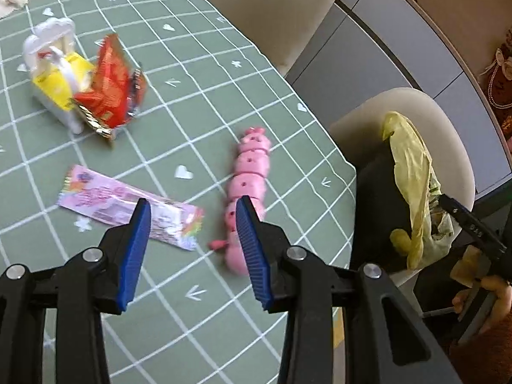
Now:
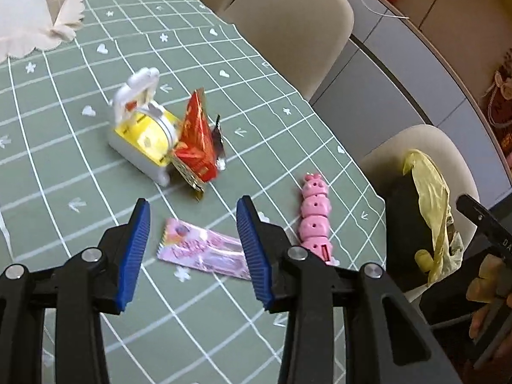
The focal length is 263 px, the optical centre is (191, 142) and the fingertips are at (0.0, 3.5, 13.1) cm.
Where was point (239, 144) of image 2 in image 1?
[168, 94]
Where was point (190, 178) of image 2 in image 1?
[95, 123]
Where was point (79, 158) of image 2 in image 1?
[6, 109]
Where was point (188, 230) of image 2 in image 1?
[92, 178]
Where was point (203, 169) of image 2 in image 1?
[106, 113]
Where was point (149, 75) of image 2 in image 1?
[58, 24]
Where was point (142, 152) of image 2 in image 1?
[51, 98]
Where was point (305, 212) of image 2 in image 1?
[238, 169]
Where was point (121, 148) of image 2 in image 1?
[41, 97]
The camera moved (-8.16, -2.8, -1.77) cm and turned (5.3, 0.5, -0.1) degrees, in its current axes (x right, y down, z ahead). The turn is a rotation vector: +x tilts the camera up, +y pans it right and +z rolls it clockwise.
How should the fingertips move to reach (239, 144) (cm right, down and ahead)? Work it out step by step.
Same point in image 1: (168, 94)
Lens distortion: small
Corrected for the turn = (168, 94) rotated by (-5.3, -0.5, 0.1) degrees = (166, 119)
Disparity in x = 166 − 239 = -73 px
Pixels from centre = 166 − 191 = -25 px
Depth = (focal length × move right − pixels from centre × move ahead) / disparity = (263 × (-8.16) − (-25) × (-1.77)) / (-73) = (-2146.08 − 44.25) / (-73) = -2190.33 / (-73) = 30.0 cm
Right of the camera = (x − centre x) × depth / focal length = (239 − 191) × 30.0 / 263 = 5.5 cm
Down from the camera = (y − centre y) × depth / focal length = (144 − 142) × 30.0 / 263 = 0.2 cm
Offset = (right, down, depth) − fingertips = (5.5, 0.2, 30.0) − (0.0, 3.5, 13.1) = (5.5, -3.3, 16.9) cm
Would closing now pinch that exact spot? no
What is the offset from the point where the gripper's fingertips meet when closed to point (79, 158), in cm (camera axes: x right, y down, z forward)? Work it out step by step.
Same point in image 1: (6, 109)
Lens distortion: too large to triangulate
Estimated depth ≈ 23.2 cm
Right of the camera ≈ -10.6 cm
Down from the camera ≈ 1.5 cm
Offset = (right, down, depth) − fingertips = (-10.6, 1.5, 23.2) − (0.0, 3.5, 13.1) = (-10.6, -2.0, 10.1) cm
Would closing now pinch that exact spot? no
